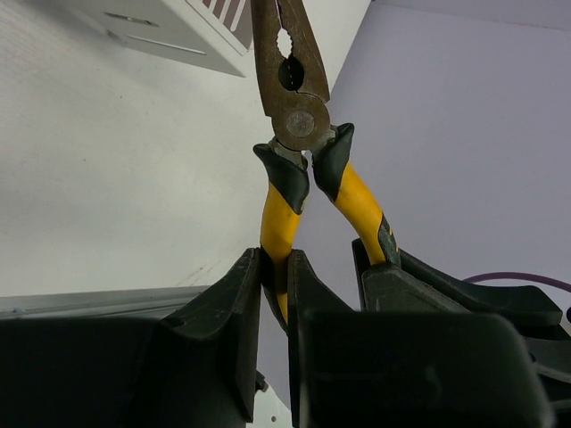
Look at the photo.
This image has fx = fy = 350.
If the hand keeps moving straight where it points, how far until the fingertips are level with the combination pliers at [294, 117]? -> Estimated 1.5 centimetres.
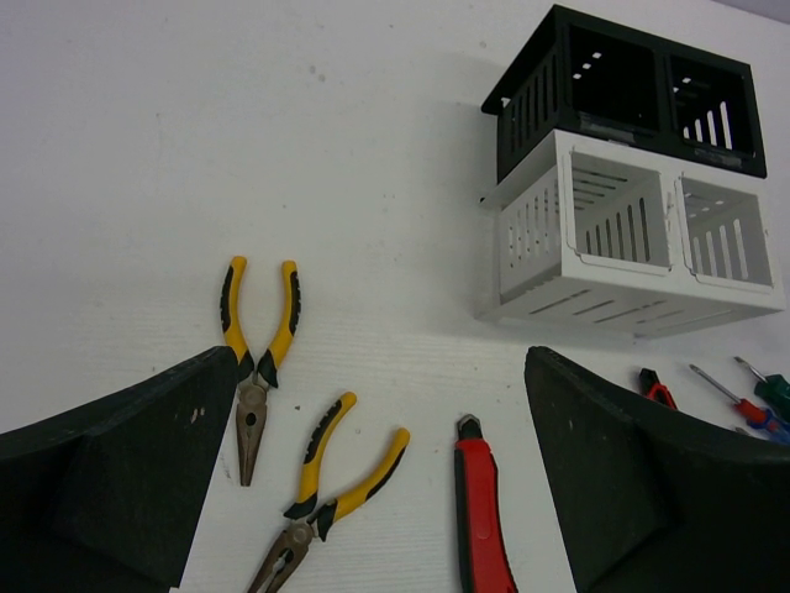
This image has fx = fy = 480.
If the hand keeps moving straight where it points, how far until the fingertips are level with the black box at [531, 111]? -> Estimated 28.0 centimetres.
